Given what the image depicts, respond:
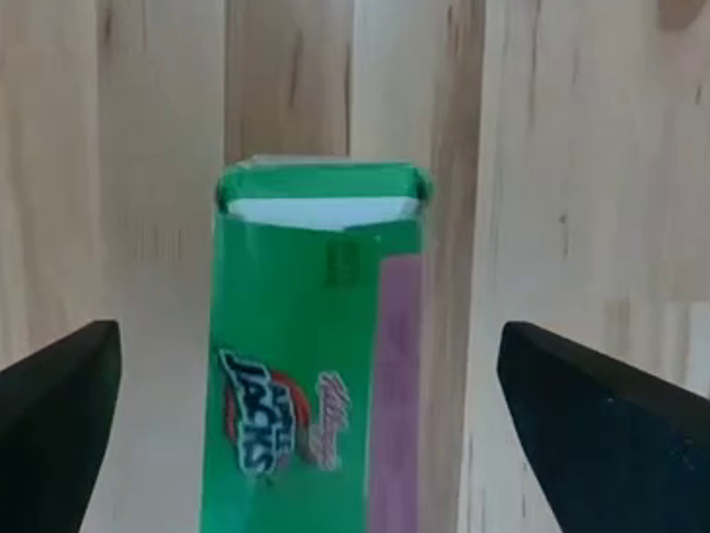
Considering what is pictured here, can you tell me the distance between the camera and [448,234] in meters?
0.229

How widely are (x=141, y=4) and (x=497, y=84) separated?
0.124 meters

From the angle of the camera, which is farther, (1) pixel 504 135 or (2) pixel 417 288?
(1) pixel 504 135

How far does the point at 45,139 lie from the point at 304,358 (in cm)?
15.8

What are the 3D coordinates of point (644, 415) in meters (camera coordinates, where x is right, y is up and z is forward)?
(0.033, -0.017, 0.078)

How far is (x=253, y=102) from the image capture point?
21.3 cm

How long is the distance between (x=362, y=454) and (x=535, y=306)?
0.149 meters

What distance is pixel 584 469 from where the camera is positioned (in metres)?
0.090

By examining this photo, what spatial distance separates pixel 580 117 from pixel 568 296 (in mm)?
63

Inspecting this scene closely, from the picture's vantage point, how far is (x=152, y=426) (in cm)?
22.8

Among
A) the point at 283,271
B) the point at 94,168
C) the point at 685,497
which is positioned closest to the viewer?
the point at 685,497

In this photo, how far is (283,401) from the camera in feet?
0.324

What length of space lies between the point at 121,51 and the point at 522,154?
143 millimetres

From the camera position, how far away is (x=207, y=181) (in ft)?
0.706

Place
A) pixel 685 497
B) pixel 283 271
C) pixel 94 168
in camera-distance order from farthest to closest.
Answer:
pixel 94 168 > pixel 283 271 > pixel 685 497

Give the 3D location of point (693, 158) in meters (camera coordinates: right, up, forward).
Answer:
(0.116, 0.038, 0.235)

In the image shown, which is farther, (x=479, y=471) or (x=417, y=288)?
(x=479, y=471)

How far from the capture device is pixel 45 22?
19.9cm

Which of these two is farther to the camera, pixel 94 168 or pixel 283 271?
pixel 94 168

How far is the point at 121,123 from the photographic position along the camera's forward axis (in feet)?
0.682

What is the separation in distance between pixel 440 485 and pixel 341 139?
5.27 inches

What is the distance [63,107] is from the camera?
0.204m

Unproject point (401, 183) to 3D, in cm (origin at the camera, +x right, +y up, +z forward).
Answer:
(0.7, 1.3, 10.2)
